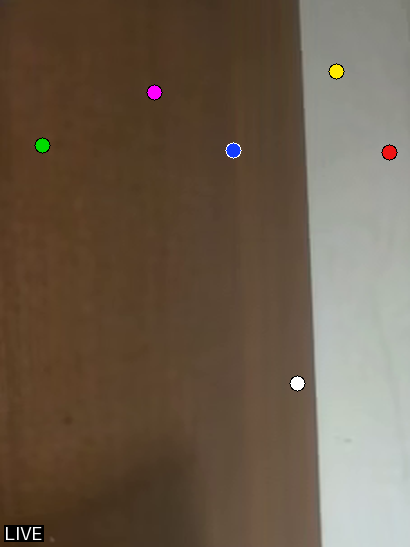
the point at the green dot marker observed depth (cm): 32
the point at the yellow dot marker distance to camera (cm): 62
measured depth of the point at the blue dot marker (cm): 50
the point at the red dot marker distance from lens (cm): 58
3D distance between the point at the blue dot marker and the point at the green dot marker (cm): 21
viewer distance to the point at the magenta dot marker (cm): 41
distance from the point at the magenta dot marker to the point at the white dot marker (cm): 31
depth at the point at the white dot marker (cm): 58
